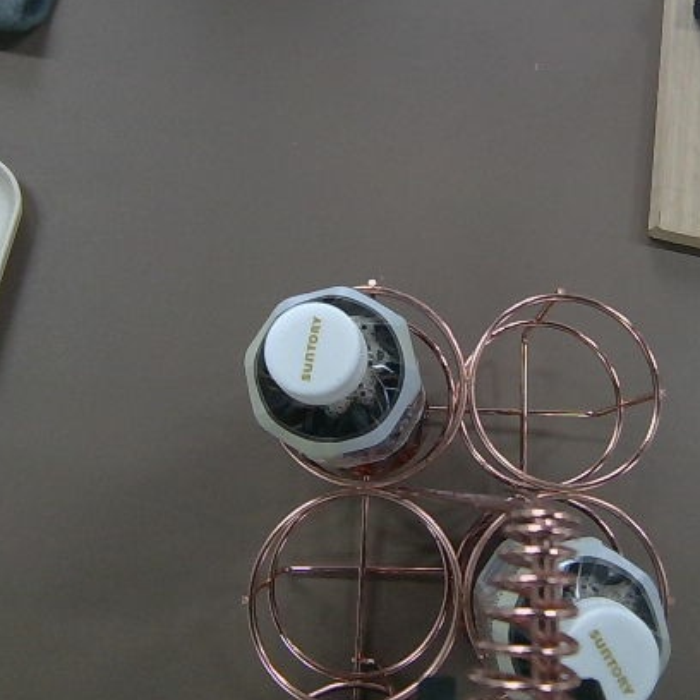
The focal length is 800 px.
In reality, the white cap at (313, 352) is 3.3 centimetres wide.
